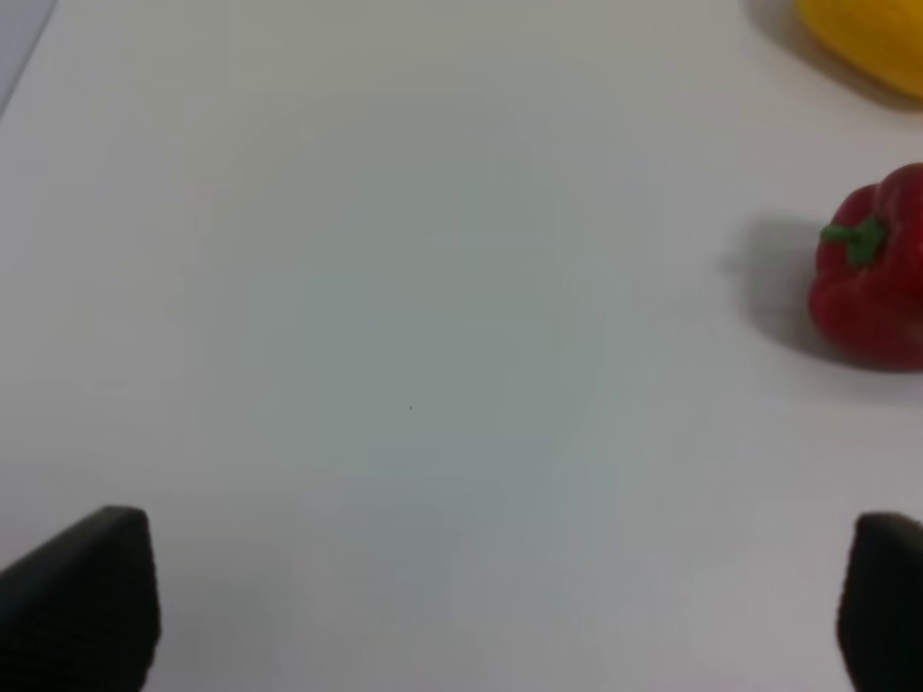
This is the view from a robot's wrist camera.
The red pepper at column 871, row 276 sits 284 mm from the gripper's fingertips.
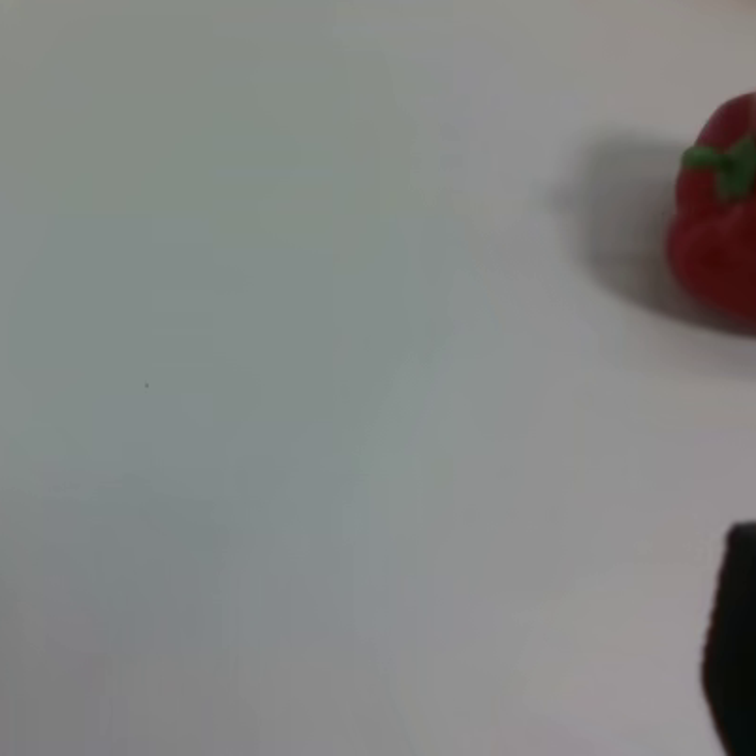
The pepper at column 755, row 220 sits 283 mm from the gripper's fingertips.
